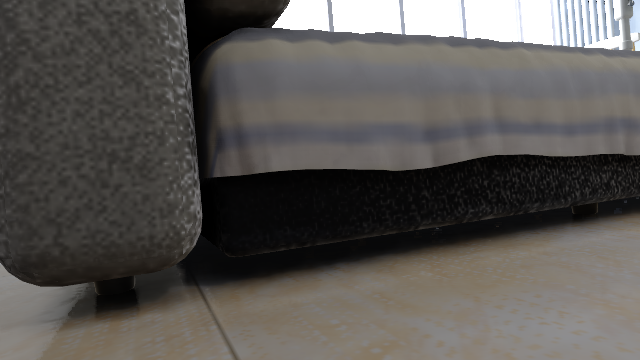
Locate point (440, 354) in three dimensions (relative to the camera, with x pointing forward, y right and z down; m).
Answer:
(0.287, 0.084, 0.122)

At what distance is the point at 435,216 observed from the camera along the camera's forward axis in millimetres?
638

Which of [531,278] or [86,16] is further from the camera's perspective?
[531,278]

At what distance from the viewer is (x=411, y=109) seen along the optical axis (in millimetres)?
561

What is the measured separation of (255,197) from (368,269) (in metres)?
0.181

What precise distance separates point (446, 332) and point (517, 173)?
0.470 meters

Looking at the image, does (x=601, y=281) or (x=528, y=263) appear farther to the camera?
(x=528, y=263)

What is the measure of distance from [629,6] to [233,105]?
2295mm

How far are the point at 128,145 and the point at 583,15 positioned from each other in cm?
473.9

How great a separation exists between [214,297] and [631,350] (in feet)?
1.286

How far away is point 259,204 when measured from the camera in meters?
0.531

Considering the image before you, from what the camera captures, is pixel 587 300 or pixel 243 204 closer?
pixel 587 300

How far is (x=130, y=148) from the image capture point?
425mm

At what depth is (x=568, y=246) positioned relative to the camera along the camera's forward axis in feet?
1.963

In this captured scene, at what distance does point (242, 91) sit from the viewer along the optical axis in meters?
0.480

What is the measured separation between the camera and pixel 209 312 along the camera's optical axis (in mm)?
427

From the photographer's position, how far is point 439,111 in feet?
1.900

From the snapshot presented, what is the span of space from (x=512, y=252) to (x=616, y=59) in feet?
1.525

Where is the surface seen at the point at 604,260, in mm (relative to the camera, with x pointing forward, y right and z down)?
(503, 348, 98)

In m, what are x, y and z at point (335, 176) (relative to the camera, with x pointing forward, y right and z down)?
(0.574, 0.022, -0.005)

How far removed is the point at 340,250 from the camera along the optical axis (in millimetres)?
719

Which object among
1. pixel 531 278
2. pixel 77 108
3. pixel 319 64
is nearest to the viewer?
pixel 77 108

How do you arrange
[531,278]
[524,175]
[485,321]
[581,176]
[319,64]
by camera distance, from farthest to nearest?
[581,176]
[524,175]
[319,64]
[531,278]
[485,321]
